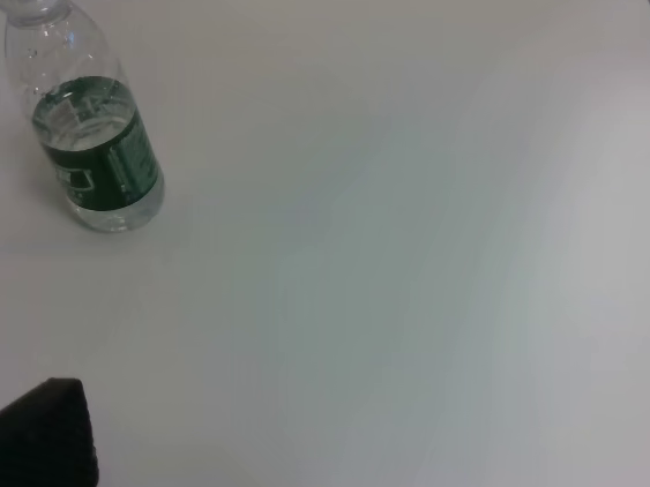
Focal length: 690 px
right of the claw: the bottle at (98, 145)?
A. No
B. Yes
A
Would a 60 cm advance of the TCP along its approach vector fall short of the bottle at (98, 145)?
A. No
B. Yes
A
